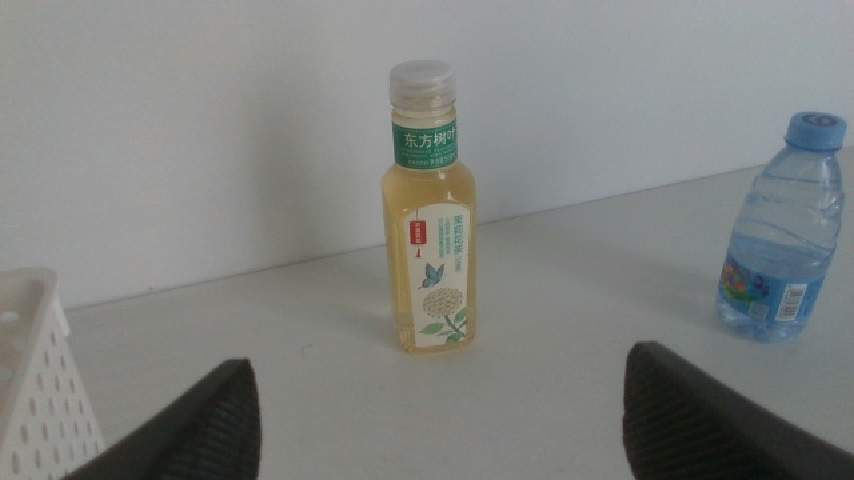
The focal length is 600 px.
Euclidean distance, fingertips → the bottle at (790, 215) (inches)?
13.9 in
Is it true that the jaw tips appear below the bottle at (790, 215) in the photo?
yes
